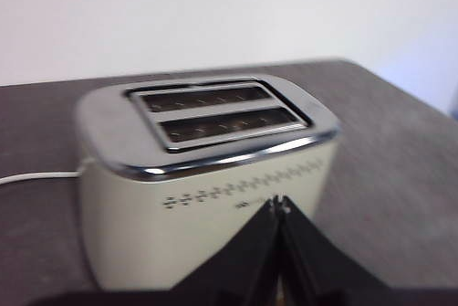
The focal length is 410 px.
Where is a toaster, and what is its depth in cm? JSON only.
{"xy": [185, 155], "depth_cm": 33.7}
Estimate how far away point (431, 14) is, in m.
1.344
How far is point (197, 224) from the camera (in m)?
0.364
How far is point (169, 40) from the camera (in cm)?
86.8
